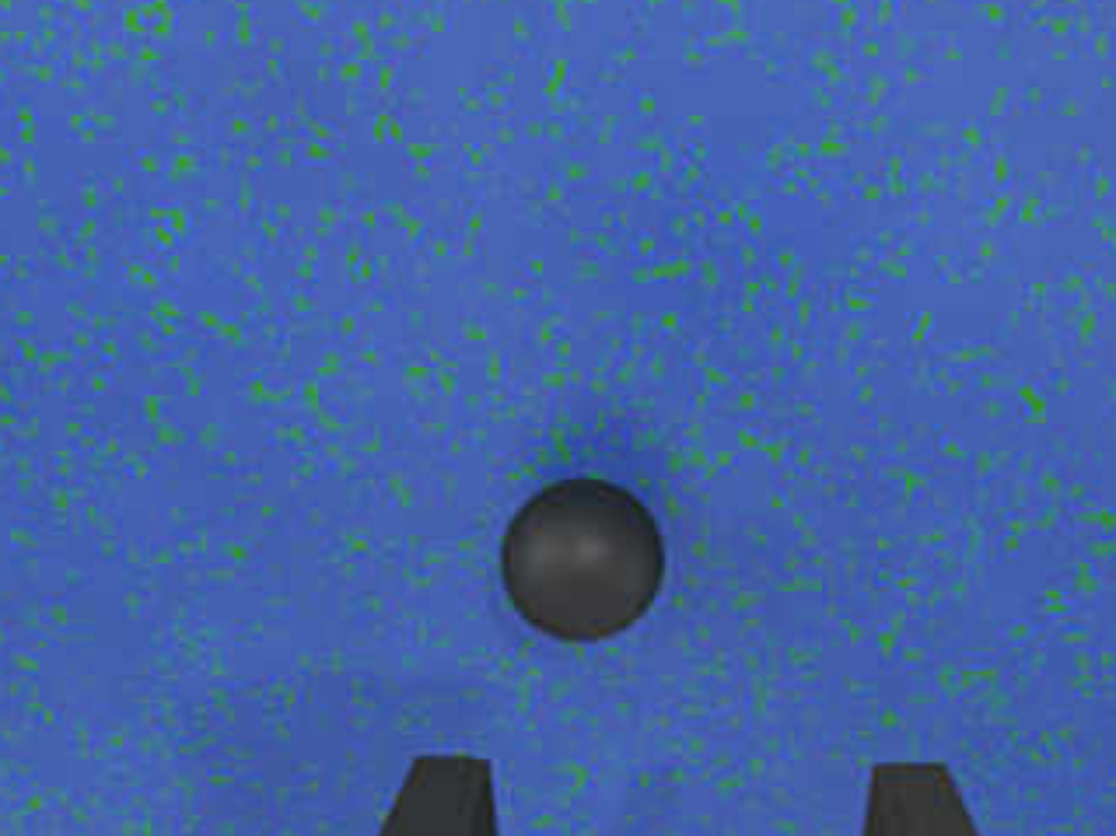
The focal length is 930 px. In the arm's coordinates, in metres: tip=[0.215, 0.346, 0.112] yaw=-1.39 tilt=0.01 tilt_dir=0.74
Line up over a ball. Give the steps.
Ball: pixel (582, 561)
Where the gripper would land: (687, 459)
Gap right in the picture ≈ -0.023 m
Gap up in the picture ≈ -0.007 m
Picture right, in the arm's axes = (cos(yaw), sin(yaw)) = (cos(-1.39), sin(-1.39)) = (0.180, -0.984)
Picture up, in the arm's axes = (-sin(yaw), cos(yaw)) = (0.984, 0.180)
Move = gap right · picture right + gap up · picture up = -0.023 · (0.180, -0.984) + (-0.007) · (0.984, 0.180) = (-0.011, 0.021) m
Goal = tip + move = (0.215, 0.346) + (-0.011, 0.021) = (0.204, 0.367) m
Distance to move = √((-0.011)² + 0.021²) = 0.024 m
Lined up already (within 0.02 m)? 0.024 ≥ 0.02, so no
